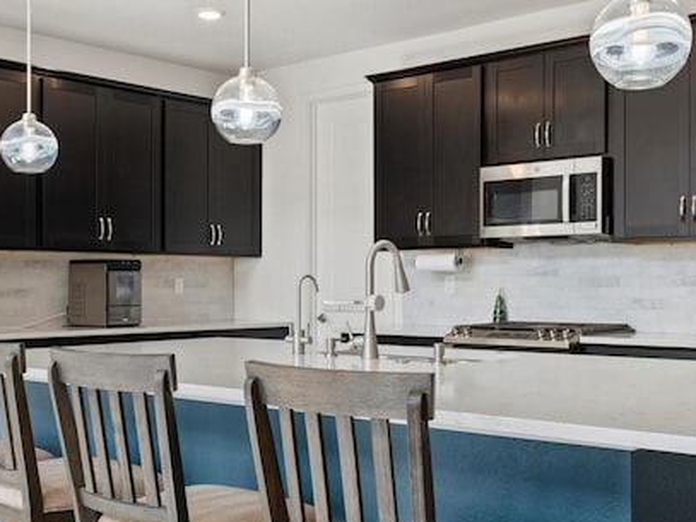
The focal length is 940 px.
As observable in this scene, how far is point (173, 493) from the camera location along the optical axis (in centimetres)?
198

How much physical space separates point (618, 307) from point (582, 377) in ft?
9.04

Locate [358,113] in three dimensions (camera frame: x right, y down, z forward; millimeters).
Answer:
(69, -986, 6392)

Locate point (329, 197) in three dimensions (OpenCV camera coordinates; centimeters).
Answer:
(-13, -44, 654)

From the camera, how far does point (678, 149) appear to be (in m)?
4.55

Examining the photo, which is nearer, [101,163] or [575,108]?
[575,108]

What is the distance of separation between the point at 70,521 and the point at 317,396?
1.18 meters

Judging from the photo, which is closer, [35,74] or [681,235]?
[681,235]

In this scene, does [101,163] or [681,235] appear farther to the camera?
[101,163]

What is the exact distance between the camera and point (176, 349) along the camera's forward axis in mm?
3451

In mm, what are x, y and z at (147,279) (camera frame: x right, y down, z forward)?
(-1368, 130, 6455)

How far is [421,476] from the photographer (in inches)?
62.1

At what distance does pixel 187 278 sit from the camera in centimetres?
674

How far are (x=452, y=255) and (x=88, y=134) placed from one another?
231cm

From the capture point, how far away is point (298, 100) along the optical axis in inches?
264

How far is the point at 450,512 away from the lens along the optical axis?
2230mm

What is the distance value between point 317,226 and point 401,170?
1119 mm

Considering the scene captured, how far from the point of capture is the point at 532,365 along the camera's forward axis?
2.85m

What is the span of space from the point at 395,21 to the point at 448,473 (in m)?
3.86

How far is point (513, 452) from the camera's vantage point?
2.13m

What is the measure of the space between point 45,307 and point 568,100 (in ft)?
11.1
